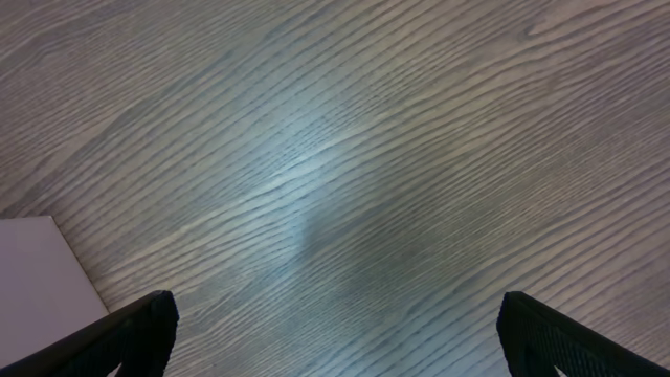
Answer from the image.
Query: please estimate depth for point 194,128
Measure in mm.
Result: 309 millimeters or so.
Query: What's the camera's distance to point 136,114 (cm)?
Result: Approximately 30.9 centimeters.
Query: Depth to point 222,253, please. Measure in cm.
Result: I'd say 30.7 centimeters.
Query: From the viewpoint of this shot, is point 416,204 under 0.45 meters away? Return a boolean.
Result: true
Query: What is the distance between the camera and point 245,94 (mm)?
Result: The depth is 309 millimeters.
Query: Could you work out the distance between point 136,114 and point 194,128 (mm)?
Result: It's about 55 millimeters.
